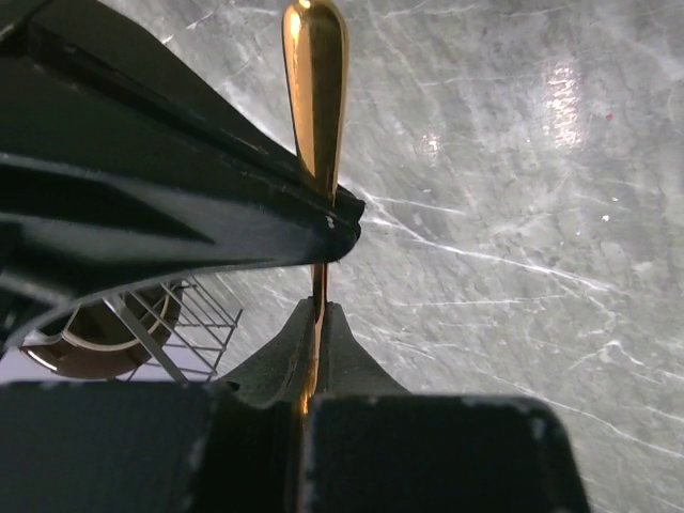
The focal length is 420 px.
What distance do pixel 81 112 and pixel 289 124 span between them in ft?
0.619

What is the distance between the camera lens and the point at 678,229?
7.34 inches

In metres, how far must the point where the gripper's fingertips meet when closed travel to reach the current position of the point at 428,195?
0.120

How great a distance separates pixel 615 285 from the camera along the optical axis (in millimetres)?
222

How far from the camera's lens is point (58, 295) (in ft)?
0.352

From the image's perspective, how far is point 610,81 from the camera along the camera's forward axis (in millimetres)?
161

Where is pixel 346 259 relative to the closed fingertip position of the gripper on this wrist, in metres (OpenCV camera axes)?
(0.011, -0.018, 0.169)

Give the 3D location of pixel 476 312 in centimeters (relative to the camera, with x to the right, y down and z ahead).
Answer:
(9.4, 3.7, 29.0)

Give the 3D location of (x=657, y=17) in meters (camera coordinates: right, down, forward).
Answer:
(0.109, -0.083, 0.142)

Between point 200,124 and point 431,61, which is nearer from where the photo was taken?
point 200,124

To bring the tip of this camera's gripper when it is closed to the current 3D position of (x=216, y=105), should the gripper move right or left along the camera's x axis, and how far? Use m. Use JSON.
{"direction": "left", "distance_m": 0.022}

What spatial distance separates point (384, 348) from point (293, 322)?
280 millimetres

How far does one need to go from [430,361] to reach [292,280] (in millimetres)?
141

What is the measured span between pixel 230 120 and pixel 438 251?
19.5cm

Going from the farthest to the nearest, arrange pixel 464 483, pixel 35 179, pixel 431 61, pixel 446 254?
pixel 446 254 > pixel 431 61 > pixel 35 179 > pixel 464 483

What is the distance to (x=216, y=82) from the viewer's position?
10.16 inches

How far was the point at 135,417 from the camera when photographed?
0.105 ft

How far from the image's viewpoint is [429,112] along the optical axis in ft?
0.674

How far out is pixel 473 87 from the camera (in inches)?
7.35

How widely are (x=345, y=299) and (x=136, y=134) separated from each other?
0.288m

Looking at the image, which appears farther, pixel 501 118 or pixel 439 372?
pixel 439 372

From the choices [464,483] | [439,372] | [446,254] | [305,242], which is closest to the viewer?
[464,483]

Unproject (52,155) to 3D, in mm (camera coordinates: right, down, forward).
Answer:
(-48, -17, 69)

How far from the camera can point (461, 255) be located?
0.855ft

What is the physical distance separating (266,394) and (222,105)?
6.6 cm

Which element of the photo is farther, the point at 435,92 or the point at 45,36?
the point at 435,92

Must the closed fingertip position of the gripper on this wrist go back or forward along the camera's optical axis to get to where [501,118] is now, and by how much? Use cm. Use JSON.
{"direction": "forward", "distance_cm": 4.1}
